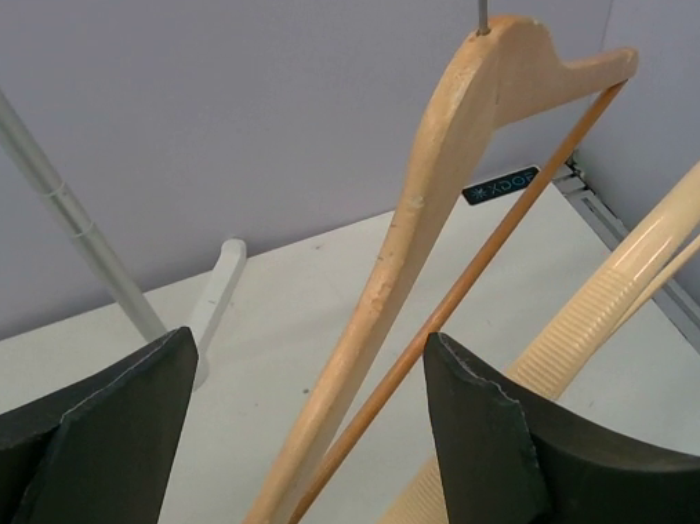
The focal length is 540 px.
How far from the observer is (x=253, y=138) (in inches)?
24.07

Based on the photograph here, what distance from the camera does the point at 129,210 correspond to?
630mm

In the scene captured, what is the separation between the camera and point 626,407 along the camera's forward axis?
525 mm

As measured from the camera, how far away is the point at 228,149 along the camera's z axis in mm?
613

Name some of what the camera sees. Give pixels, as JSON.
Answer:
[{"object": "hanger", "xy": [427, 153]}]

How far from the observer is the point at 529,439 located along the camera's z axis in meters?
0.079

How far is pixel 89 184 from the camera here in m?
0.592

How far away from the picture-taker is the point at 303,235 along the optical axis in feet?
2.403

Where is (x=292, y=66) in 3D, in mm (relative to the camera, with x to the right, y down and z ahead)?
(-61, -202, 566)

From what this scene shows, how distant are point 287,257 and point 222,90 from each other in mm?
234

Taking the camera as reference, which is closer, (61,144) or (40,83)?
(40,83)

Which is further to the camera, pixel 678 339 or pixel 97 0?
pixel 678 339

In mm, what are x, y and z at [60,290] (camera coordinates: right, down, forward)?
(-375, 36, 681)

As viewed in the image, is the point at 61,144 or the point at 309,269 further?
the point at 309,269

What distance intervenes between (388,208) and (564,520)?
687 mm

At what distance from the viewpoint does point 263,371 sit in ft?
1.996

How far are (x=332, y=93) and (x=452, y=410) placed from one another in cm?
53.1

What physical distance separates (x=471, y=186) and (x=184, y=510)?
1.747ft
